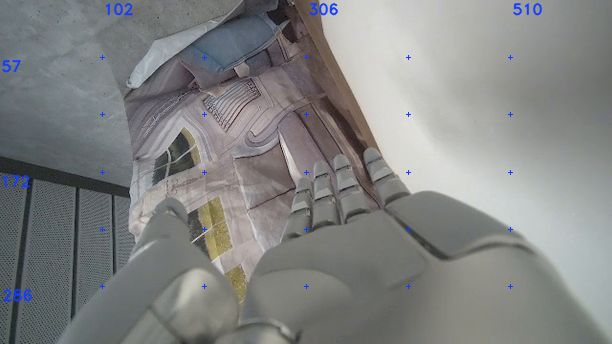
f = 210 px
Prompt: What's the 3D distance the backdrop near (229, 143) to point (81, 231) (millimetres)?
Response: approximately 1221 millimeters

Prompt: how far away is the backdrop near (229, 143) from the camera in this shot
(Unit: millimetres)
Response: approximately 734 millimeters

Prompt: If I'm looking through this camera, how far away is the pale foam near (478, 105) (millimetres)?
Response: approximately 163 millimeters

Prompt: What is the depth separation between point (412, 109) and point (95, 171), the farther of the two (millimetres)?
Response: approximately 1095 millimeters

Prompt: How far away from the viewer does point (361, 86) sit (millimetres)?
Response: approximately 406 millimeters

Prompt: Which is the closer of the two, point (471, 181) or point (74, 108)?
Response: point (471, 181)

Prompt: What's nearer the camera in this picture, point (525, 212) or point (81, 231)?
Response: point (525, 212)

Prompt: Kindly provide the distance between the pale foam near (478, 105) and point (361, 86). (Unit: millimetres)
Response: approximately 267 millimeters

